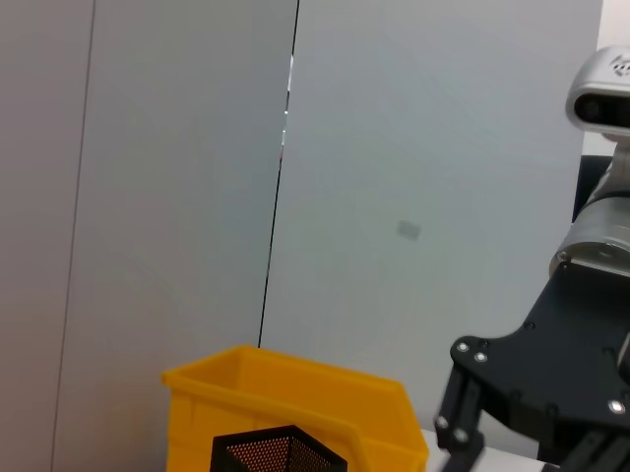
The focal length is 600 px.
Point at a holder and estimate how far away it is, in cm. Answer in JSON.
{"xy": [277, 453], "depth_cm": 46.2}
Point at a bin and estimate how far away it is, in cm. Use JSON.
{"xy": [296, 394], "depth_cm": 61.1}
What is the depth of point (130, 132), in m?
0.56
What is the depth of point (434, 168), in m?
0.80
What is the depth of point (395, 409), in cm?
57.2
